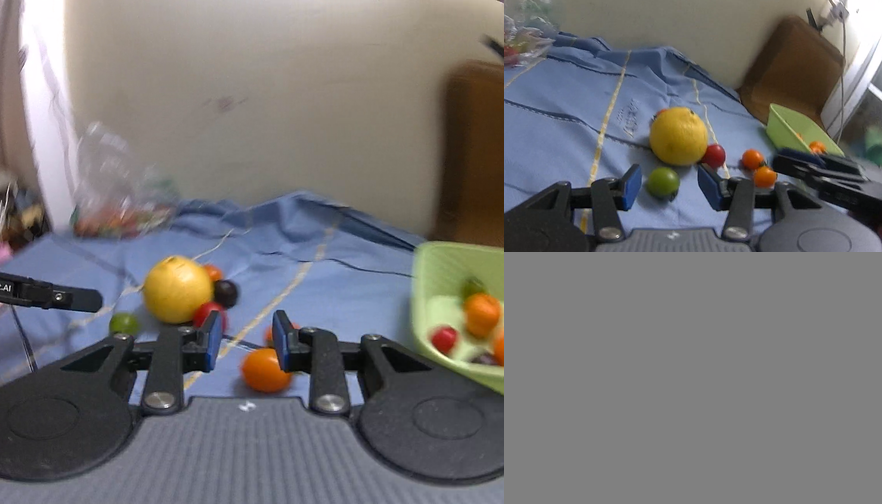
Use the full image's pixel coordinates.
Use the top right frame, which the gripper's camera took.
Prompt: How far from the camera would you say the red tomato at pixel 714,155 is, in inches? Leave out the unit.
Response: 10

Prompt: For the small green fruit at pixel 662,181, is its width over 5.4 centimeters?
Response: Nope.

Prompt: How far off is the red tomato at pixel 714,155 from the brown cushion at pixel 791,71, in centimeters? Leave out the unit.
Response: 42

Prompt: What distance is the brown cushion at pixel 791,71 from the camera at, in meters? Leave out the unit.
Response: 0.51

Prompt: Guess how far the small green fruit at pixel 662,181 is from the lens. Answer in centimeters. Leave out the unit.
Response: 18

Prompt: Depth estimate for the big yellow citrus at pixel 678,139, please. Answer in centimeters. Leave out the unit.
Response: 21

